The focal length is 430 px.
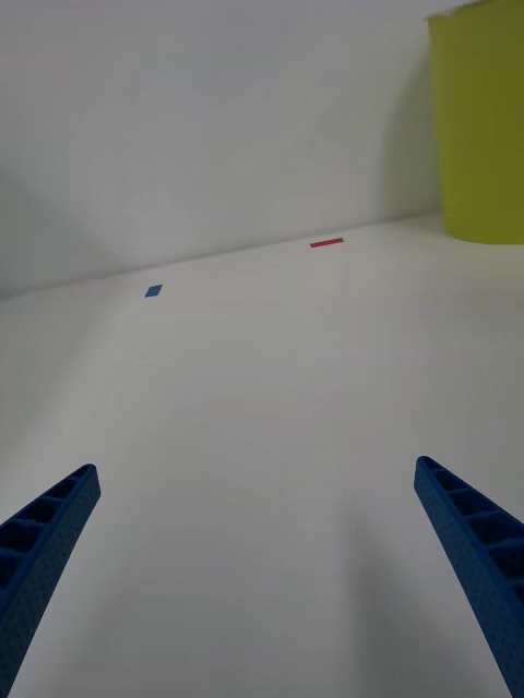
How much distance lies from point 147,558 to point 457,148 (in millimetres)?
485

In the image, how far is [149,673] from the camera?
0.18 meters

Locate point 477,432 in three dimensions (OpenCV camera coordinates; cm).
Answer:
(12.9, 4.8, 25.3)

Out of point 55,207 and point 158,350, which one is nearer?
point 158,350

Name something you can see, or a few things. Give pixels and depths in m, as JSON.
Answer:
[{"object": "light green bin", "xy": [479, 121], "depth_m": 0.423}]

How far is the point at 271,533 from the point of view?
22.3cm

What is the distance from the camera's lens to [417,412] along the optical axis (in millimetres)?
278

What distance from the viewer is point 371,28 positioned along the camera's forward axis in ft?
1.62

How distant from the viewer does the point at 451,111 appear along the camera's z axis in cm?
44.5

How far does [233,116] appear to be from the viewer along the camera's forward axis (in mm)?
539

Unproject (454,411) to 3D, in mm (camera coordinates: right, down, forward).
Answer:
(123, 38, 271)

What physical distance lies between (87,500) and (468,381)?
0.835 feet

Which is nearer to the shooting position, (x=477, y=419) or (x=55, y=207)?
(x=477, y=419)

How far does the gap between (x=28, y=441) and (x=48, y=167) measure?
15.95 inches

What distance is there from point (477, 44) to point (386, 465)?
1.297 ft

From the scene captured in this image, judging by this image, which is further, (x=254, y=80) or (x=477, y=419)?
(x=254, y=80)

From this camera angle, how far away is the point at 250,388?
0.34m

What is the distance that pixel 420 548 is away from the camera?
20.1 centimetres
